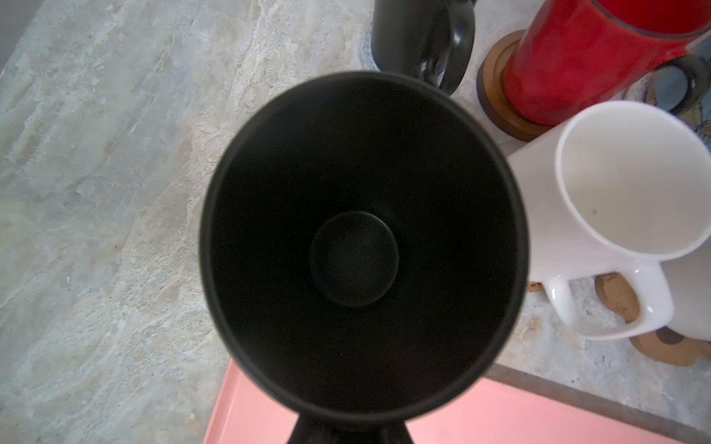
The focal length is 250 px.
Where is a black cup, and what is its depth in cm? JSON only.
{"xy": [364, 235], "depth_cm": 15.6}
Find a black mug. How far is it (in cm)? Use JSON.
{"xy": [423, 31], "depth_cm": 19.5}
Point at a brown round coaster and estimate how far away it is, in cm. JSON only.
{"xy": [500, 110], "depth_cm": 23.0}
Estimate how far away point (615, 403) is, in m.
0.192
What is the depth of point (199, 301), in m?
0.214
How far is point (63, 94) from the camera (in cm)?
25.7
